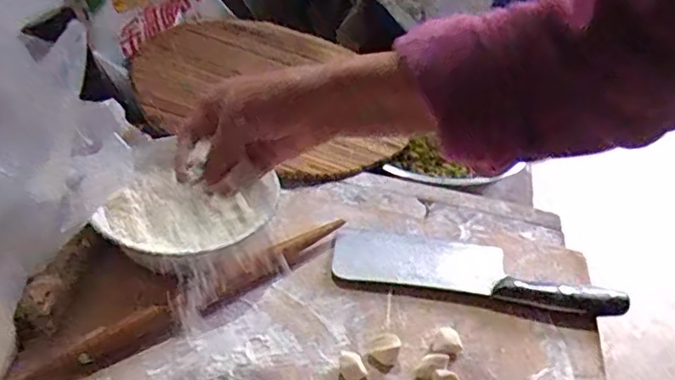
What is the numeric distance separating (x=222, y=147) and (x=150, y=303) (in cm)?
18.4

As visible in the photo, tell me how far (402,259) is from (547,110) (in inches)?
10.01

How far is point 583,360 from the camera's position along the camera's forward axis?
54.5cm

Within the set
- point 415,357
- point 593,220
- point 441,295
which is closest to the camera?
point 415,357

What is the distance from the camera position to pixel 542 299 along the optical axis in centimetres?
58.1

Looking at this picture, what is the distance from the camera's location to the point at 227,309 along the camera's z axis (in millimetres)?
552

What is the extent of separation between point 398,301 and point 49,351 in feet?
0.984

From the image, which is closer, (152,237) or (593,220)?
(152,237)

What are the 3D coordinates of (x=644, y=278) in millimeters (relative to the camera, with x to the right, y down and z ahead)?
(940, 272, 1851)

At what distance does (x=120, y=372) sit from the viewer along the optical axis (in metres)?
0.493

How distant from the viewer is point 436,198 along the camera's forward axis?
75.4cm

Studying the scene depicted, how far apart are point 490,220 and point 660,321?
3.447 feet

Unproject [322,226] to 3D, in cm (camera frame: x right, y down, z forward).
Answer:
(-1.6, 3.8, 64.0)

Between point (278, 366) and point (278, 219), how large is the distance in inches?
7.05

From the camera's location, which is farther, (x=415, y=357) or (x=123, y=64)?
(x=123, y=64)

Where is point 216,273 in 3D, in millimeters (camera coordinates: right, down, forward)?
(-108, 75, 554)

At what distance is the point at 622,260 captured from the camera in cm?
188.4

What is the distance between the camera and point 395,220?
684 mm

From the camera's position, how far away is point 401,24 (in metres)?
1.126

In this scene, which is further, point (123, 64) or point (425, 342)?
point (123, 64)

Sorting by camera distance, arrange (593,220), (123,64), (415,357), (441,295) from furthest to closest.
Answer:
(593,220) > (123,64) > (441,295) > (415,357)

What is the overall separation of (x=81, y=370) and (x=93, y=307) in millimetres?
53

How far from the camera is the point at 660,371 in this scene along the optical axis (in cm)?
141.2
